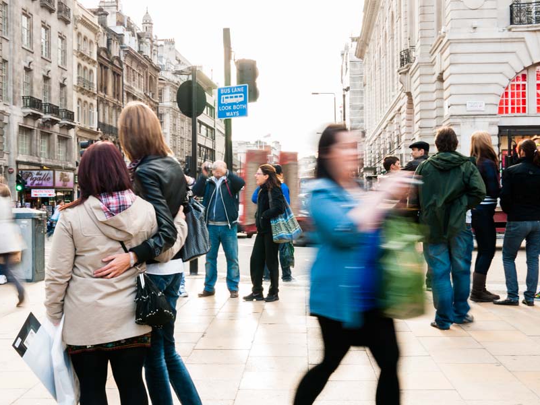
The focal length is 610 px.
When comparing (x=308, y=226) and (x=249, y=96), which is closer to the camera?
(x=308, y=226)

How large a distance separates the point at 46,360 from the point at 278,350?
2981 millimetres

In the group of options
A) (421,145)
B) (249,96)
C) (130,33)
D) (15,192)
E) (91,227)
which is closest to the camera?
(91,227)

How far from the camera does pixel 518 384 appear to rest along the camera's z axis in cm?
448

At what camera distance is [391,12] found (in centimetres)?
4221

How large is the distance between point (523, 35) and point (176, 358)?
2318cm

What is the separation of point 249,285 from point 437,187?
4.61 meters

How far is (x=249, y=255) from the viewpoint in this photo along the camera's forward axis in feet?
50.2

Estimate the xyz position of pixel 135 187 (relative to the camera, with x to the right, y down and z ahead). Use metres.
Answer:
(-0.69, -0.08, 3.12)

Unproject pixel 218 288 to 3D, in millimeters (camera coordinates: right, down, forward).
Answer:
(-798, 1344, 9493)

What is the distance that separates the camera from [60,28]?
4603cm

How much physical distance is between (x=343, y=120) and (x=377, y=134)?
5301 cm

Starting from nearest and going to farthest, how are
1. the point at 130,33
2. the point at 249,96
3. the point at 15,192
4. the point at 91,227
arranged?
1. the point at 91,227
2. the point at 249,96
3. the point at 15,192
4. the point at 130,33

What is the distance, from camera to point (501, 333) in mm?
6131

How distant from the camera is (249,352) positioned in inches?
215

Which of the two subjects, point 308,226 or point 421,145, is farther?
point 421,145

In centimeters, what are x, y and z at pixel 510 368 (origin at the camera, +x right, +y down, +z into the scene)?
(191, 132, 490)

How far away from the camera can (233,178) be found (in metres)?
8.61

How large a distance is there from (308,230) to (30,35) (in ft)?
142

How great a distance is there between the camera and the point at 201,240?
368 cm

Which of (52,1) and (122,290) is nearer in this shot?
(122,290)

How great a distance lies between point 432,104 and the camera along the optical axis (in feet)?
93.1

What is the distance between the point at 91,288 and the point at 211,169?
6.78 m
